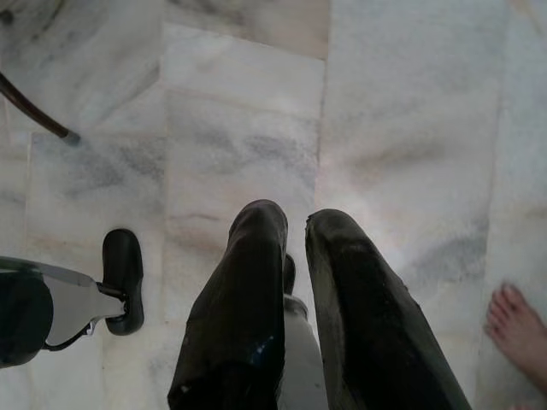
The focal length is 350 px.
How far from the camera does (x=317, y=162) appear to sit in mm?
645

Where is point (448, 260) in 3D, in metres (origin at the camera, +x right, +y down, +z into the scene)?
(0.334, 0.112, 0.647)

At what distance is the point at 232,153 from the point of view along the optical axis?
0.647 metres

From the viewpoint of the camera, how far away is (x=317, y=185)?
2.120 ft

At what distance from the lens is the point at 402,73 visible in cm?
64.0

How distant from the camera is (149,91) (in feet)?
2.132

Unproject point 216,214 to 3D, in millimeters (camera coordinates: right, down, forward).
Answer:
(-104, 26, 649)

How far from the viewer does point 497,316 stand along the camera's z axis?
2.079 feet

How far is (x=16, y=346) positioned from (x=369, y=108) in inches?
24.17

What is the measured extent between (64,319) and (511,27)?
2.824 ft

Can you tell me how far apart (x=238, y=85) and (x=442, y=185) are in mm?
429

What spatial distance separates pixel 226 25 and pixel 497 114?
0.537 meters

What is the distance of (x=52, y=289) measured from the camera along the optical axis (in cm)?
36.8

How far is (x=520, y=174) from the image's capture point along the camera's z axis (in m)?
0.642

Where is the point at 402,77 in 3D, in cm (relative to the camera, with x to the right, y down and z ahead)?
(24.5, -23.2, 64.0)

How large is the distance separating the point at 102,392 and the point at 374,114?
74.6cm

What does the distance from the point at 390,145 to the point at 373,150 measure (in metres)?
0.032

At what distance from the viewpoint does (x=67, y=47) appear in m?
0.654
